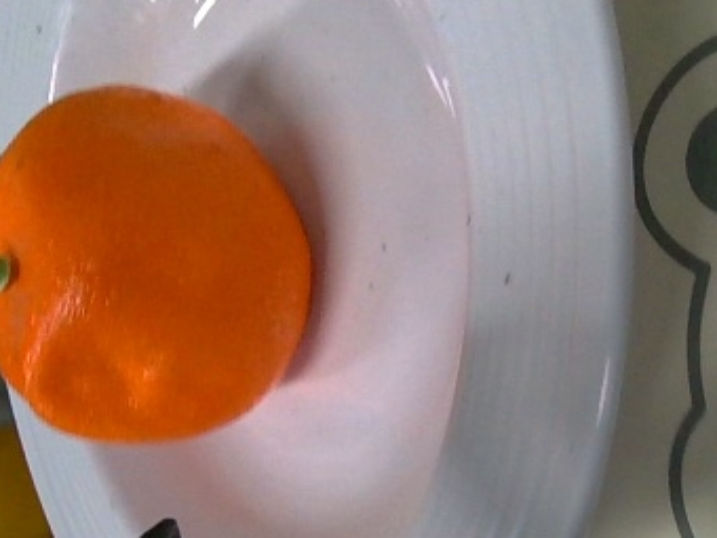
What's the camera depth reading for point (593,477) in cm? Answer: 10.4
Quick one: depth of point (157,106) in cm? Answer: 17.6
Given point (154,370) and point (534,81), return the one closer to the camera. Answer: point (534,81)
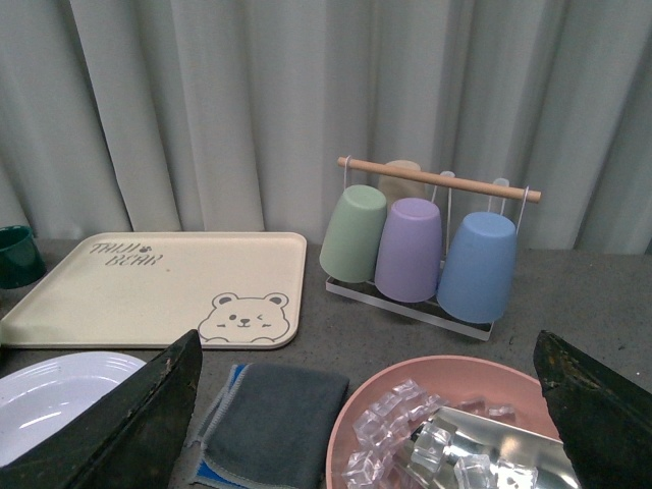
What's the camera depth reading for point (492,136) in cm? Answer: 61.3
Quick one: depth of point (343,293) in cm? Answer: 57.9
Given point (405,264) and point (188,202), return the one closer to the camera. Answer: point (405,264)
